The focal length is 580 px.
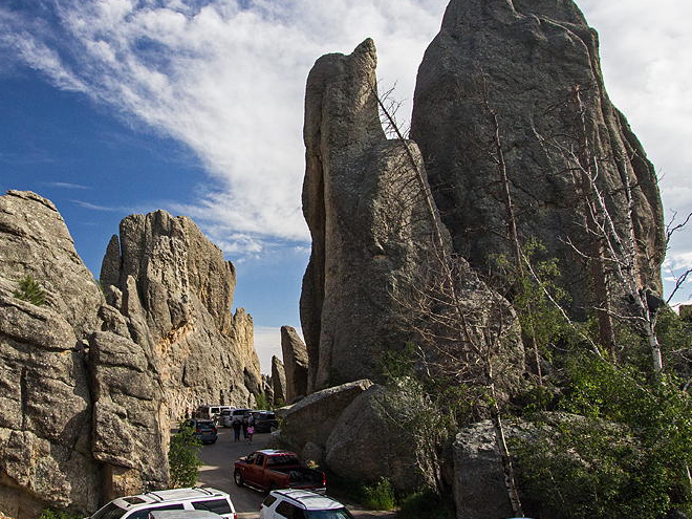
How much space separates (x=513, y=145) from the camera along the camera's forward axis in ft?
114

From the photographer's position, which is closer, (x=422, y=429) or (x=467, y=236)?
(x=422, y=429)

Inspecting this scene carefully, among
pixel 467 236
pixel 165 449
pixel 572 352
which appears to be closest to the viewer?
pixel 165 449

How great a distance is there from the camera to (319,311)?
36059 mm

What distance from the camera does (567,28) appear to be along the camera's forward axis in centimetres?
3924

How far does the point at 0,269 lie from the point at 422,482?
53.5 ft

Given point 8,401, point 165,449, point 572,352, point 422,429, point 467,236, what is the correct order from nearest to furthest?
point 8,401 → point 165,449 → point 422,429 → point 572,352 → point 467,236

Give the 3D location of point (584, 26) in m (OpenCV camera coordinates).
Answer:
(14.55, -14.65, 40.65)

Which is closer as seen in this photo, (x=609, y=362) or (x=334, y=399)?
(x=609, y=362)

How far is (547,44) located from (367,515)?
29.7 m

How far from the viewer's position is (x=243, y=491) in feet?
72.9

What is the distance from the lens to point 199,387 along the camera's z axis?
59.7 m

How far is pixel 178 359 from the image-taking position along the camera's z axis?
2298 inches

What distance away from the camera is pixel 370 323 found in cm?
2763

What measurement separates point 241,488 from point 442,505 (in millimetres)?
7994

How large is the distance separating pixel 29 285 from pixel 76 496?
671cm

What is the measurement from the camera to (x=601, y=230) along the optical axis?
2076 cm

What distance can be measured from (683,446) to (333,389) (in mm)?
13574

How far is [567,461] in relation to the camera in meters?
15.7

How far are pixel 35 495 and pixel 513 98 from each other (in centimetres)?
3218

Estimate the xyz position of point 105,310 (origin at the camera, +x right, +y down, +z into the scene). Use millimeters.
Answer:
(-8404, 1811, 19031)

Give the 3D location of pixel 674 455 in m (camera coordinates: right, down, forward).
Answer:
(7.27, 4.50, 14.81)
